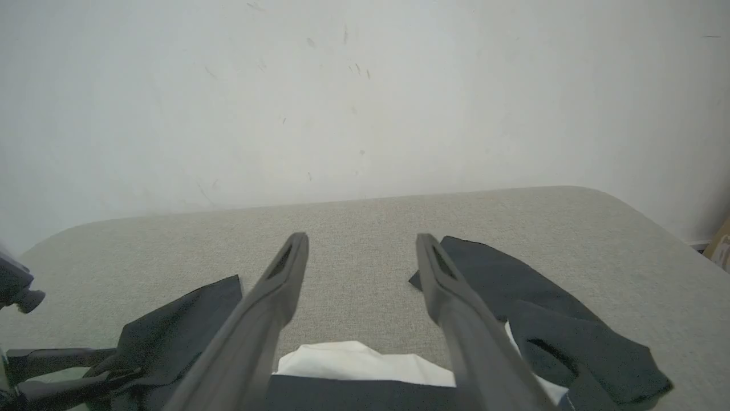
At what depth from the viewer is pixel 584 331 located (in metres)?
0.21

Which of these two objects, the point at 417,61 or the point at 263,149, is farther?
the point at 263,149

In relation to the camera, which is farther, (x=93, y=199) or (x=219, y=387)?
(x=93, y=199)

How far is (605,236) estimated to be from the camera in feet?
1.19

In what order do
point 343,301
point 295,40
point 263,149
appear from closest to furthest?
point 343,301
point 295,40
point 263,149

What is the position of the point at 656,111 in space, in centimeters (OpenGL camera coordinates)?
(59.7, 19.2, -54.4)

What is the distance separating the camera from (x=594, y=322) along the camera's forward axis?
226mm

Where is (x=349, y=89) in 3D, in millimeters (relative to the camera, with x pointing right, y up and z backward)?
(-26, 219, -535)

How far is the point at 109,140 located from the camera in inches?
23.70

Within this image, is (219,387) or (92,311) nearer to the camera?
(219,387)

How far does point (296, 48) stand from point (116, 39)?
33.5cm

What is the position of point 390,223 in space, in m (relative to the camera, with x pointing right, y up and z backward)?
(0.040, -0.027, -0.420)

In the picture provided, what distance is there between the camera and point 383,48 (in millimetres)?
495

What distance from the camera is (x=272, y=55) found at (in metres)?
0.51

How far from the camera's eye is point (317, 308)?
0.29 metres

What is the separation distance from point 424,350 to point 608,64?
61.3cm

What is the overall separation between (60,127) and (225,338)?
84.2 cm

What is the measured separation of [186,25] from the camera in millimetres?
482

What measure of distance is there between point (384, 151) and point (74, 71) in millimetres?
637

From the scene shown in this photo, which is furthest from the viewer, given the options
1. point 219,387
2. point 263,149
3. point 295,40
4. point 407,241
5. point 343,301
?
point 263,149

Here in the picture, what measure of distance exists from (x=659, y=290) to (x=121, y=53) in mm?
875

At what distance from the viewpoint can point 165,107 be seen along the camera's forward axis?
0.56 metres

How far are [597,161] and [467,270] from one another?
0.54m
